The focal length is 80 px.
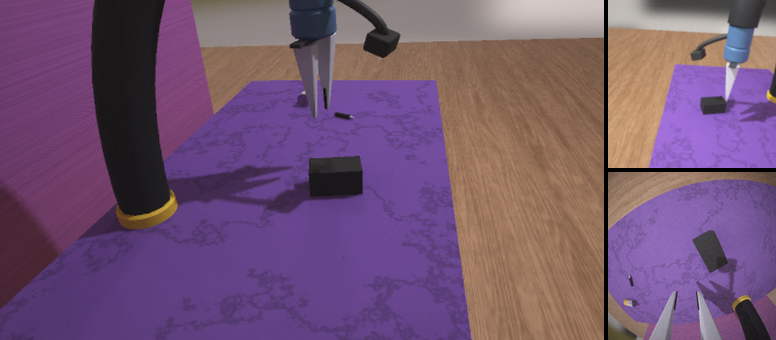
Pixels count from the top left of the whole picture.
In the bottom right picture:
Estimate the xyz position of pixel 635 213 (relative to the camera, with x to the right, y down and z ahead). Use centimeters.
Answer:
(-15.5, -12.0, 17.7)

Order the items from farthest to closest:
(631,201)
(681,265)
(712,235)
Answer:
(631,201) → (681,265) → (712,235)

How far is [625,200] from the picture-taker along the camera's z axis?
2.479ft

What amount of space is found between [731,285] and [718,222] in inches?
8.25

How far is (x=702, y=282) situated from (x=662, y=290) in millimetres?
139

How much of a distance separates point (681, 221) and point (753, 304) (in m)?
0.677

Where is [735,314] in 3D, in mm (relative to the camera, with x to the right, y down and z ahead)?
(300, 392, 419)

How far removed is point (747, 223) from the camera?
19.7 cm

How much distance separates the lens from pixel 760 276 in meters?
0.259

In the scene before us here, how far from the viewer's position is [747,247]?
0.219 metres

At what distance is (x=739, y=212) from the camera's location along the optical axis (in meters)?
0.187

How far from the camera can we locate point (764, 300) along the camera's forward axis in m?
0.393

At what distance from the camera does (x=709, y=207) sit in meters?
0.184

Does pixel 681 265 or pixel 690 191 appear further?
pixel 681 265

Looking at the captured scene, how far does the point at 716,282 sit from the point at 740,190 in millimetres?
295

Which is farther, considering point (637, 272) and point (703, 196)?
point (637, 272)

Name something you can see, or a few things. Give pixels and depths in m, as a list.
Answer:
- block [710, 250]: 0.174 m
- plug [630, 281]: 0.236 m
- battery [630, 303]: 0.253 m

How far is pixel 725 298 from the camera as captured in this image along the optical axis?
0.920ft
